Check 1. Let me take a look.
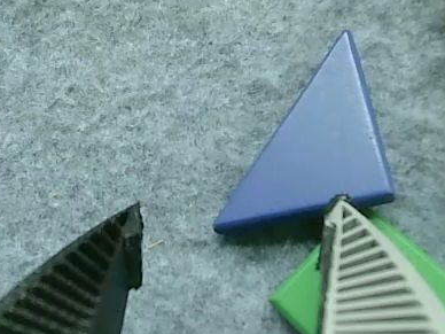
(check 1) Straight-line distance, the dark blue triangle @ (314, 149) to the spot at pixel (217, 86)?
About 3.7 centimetres
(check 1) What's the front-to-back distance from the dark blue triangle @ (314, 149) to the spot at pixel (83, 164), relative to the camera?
About 2.1 centimetres
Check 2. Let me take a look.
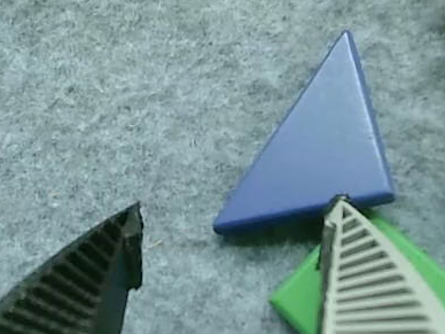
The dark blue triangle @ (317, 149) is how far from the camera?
About 13.6 centimetres
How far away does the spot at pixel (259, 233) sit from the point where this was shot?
About 14.7 centimetres
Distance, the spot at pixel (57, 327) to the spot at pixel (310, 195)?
About 7.1 centimetres
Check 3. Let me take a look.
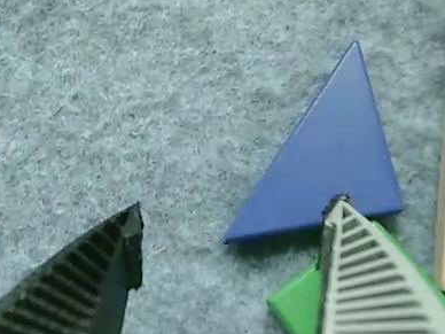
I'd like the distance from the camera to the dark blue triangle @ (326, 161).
About 13.7 centimetres
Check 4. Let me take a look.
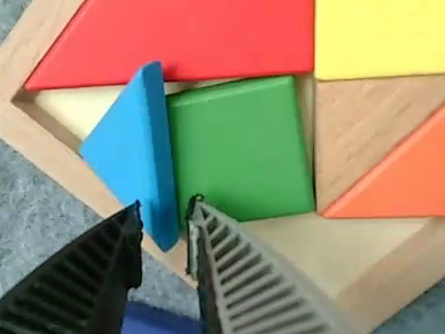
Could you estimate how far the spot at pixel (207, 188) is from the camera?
About 12.9 centimetres
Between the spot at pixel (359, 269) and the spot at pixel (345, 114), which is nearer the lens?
The spot at pixel (345, 114)
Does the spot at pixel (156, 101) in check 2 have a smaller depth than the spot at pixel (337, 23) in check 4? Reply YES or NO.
NO
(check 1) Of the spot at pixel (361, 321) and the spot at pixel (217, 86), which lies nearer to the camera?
The spot at pixel (361, 321)
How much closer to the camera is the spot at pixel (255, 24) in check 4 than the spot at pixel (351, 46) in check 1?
2.8 centimetres
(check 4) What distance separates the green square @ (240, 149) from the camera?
About 12.5 centimetres
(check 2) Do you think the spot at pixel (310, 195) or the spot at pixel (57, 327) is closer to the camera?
The spot at pixel (57, 327)
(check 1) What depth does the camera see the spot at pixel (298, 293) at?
About 13.3 centimetres
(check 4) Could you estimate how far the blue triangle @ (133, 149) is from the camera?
About 11.8 centimetres
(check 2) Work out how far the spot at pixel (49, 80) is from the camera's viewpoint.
About 16.4 centimetres
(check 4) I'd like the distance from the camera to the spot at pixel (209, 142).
About 12.4 centimetres
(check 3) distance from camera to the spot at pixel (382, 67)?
About 15.1 centimetres
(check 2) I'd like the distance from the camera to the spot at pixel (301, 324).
About 13.2 centimetres
